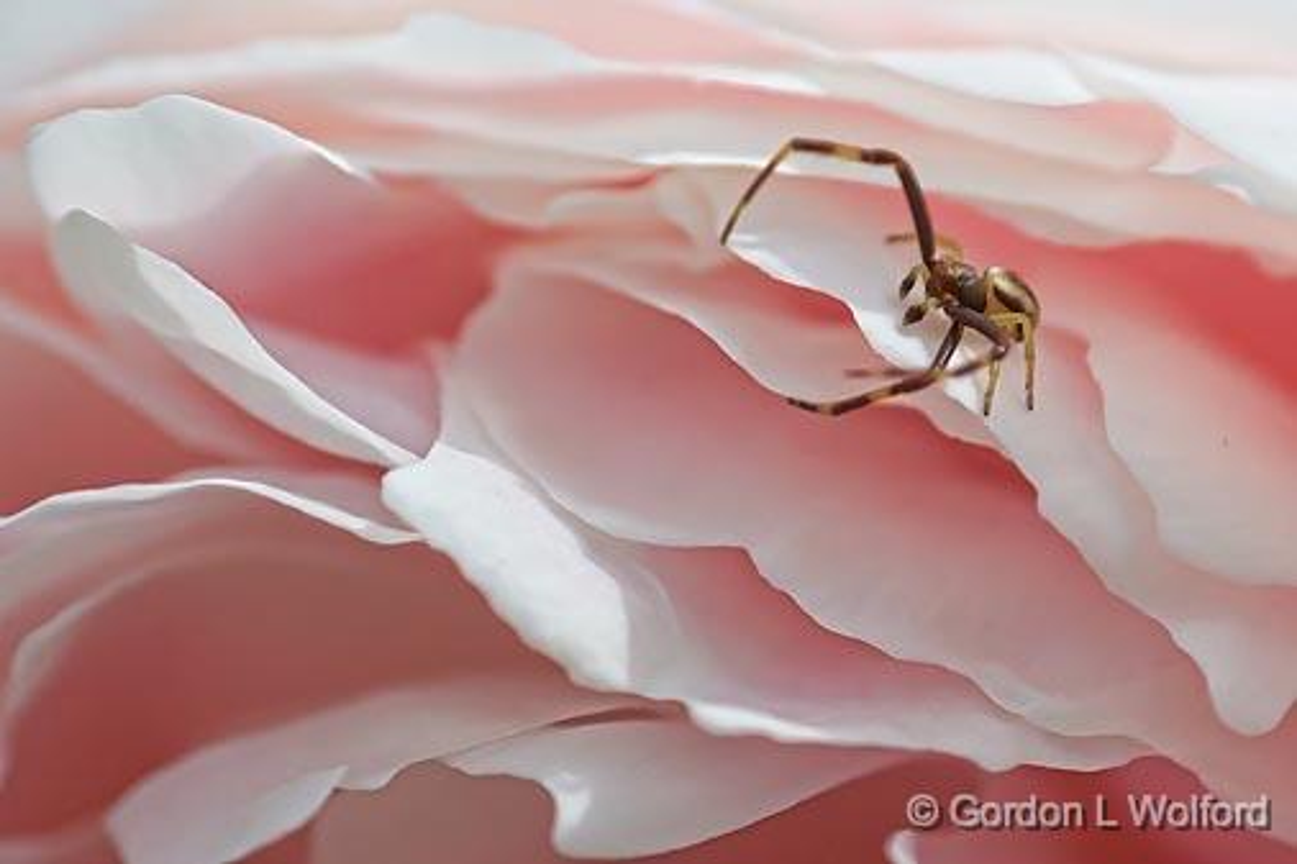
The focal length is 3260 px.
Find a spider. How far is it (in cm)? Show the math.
Location: (941, 288)
Endpoints: (788, 142), (1034, 406)
Size in the image = √((1034 - 788)² + (406 - 142)²) = 361 px
True size ≈ 1.2 cm
Depth = focal length × true size / size in the image = 3260 × 1.2 / 361 = 10.8 cm
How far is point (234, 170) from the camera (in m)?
0.108
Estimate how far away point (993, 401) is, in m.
0.104
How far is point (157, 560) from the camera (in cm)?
11.2
